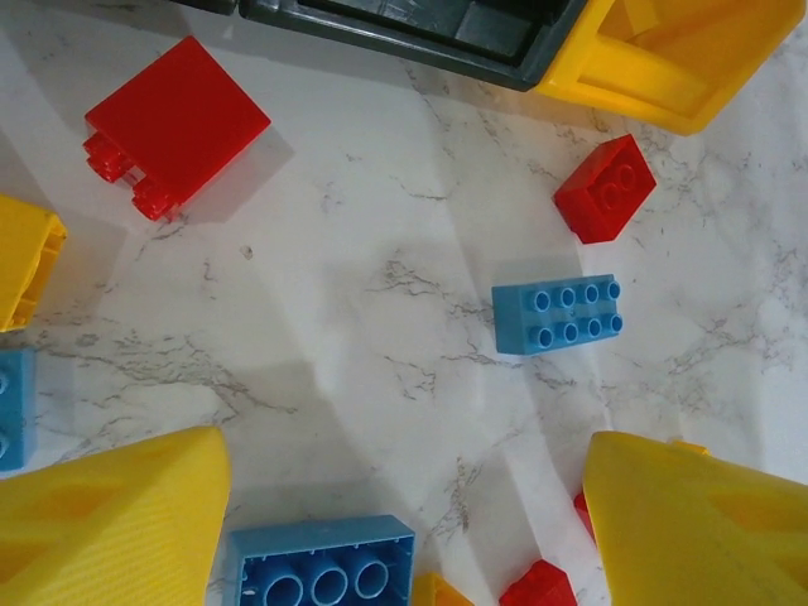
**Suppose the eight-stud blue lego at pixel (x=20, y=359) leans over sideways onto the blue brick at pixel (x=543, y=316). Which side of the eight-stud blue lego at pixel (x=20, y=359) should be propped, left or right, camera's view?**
Right

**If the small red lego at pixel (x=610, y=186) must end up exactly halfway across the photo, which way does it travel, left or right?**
Left

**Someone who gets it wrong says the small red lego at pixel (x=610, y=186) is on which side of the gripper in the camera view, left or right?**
Left

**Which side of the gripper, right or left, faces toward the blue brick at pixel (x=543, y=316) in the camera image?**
Right

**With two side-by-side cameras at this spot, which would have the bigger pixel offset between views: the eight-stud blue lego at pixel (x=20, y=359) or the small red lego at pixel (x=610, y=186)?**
The eight-stud blue lego

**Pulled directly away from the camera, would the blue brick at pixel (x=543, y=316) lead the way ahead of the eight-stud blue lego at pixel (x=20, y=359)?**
Yes

